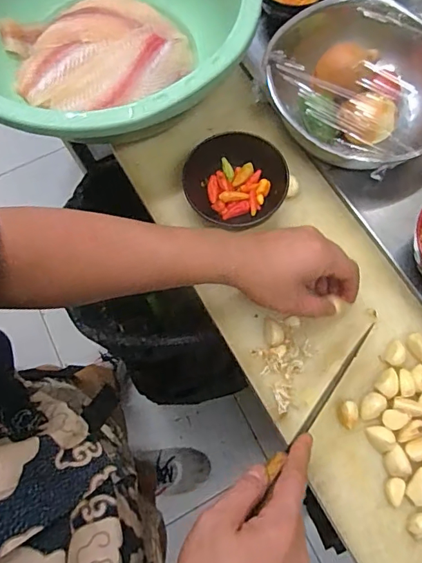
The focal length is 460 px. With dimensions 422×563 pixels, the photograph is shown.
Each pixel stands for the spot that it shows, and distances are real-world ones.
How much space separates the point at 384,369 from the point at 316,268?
0.140 metres

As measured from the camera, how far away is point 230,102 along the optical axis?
0.560 m

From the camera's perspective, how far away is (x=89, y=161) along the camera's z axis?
0.947 meters

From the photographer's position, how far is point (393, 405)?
0.451m

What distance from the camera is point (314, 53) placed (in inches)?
20.49

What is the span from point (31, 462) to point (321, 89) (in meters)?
0.451

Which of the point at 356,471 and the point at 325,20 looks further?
the point at 325,20

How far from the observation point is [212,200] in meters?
0.511

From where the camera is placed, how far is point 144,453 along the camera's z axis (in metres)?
1.284

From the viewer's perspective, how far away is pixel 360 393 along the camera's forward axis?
46.7 centimetres

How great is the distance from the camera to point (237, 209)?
1.669ft

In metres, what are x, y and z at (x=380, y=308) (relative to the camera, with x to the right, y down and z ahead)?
(0.182, 0.025, 0.488)

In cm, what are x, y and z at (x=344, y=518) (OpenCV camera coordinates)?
(12.6, 21.6, 44.3)

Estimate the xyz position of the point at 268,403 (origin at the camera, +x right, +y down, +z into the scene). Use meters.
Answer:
(0.059, 0.117, 0.469)

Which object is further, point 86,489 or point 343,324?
point 343,324

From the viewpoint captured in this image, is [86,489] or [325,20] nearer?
[86,489]

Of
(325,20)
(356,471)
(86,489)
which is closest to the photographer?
(86,489)

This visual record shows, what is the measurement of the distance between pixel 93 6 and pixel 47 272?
1.246ft

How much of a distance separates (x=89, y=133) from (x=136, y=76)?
0.555ft

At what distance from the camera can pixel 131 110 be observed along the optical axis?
0.418 metres

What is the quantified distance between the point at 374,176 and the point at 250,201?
0.147m

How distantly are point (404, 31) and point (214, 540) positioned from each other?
1.826 ft

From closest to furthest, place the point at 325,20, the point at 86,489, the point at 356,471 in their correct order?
the point at 86,489 < the point at 356,471 < the point at 325,20
